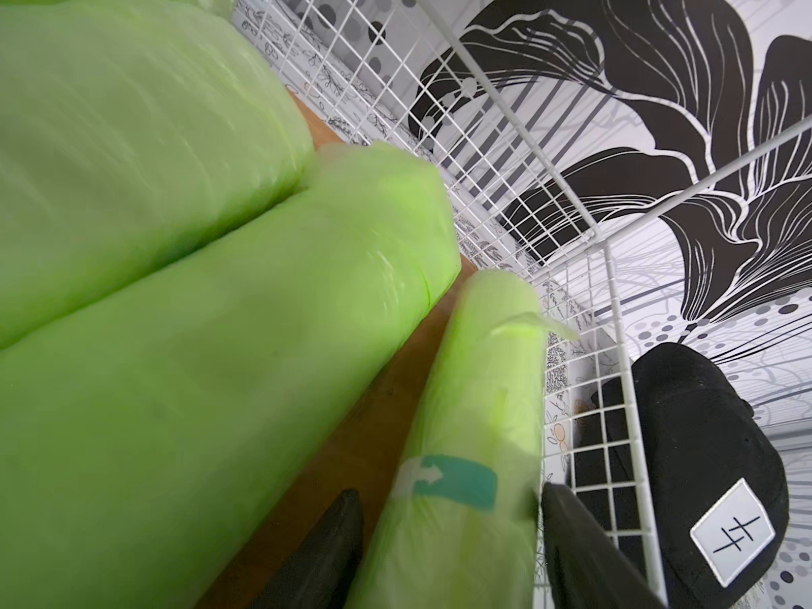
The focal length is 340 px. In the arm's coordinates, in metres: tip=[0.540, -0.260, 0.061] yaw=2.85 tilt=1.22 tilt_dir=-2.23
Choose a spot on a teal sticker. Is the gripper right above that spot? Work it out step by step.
Teal sticker: pixel (456, 482)
Going straight down, the gripper lands at: (450, 500)
Gap right in the image ≈ -0.011 m
Gap up in the image ≈ 0.001 m
Image right, in the arm's axes = (cos(yaw), sin(yaw)) = (cos(2.85), sin(2.85)) = (-0.958, 0.287)
Image up, in the arm's axes = (-sin(yaw), cos(yaw)) = (-0.287, -0.958)
Move = gap right × image right + gap up × image up = -0.011 × (-0.958, 0.287) + 0.001 × (-0.287, -0.958) = (0.010, -0.004) m
New position = tip + move = (0.540, -0.260) + (0.010, -0.004) = (0.550, -0.264) m
Distance to move = √(0.010² + (-0.004)²) = 0.011 m
Lined up (within 0.02 m)? 0.011 < 0.02, so yes
